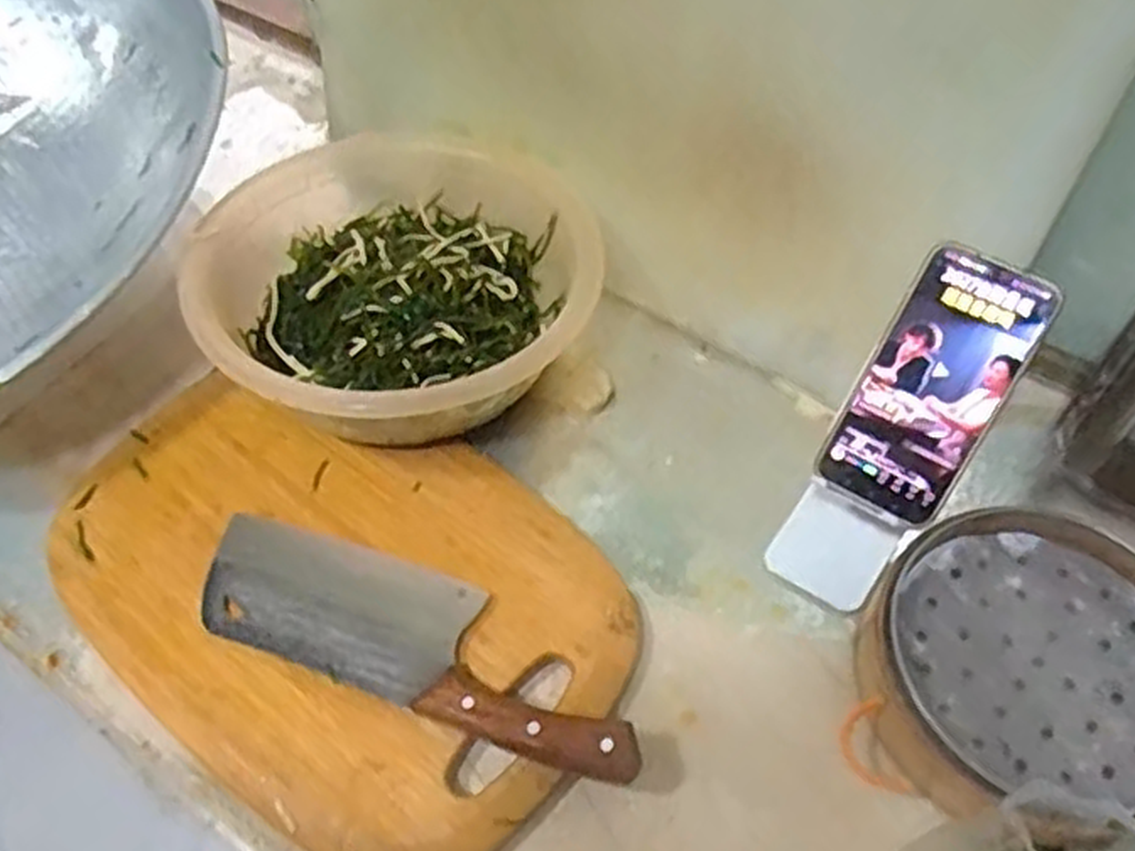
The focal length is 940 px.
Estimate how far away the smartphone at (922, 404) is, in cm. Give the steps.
Edges: (1007, 265), (864, 509)
Real size parallel to the image plane ≈ 15.3 cm
Size in the image = √((1007 - 864)² + (509 - 265)²) = 283 px
Distance from the camera = focal length × real size / size in the image = 940 × 15.3 / 283 = 50.8 cm
